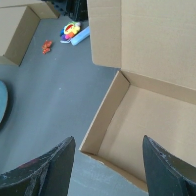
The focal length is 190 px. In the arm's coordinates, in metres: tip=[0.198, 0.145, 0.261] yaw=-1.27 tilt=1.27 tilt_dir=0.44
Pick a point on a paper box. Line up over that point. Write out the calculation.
Paper box: at (172, 128)
Spot straight below the gripper: (163, 169)
Offset right in the picture ≈ 0.026 m
Offset up in the picture ≈ 0.077 m
Picture right, in the arm's axes = (cos(yaw), sin(yaw)) = (cos(-1.27), sin(-1.27)) = (0.296, -0.955)
Picture up, in the arm's axes = (-sin(yaw), cos(yaw)) = (0.955, 0.296)
Move = offset right * picture right + offset up * picture up = 0.026 * (0.296, -0.955) + 0.077 * (0.955, 0.296) = (0.081, -0.002) m
Target = tip + move = (0.198, 0.145) + (0.081, -0.002) = (0.279, 0.143) m
Length of the move = sqrt(0.081^2 + (-0.002)^2) = 0.081 m
Lined up before moving (within 0.02 m)? 0.081 >= 0.02, so no
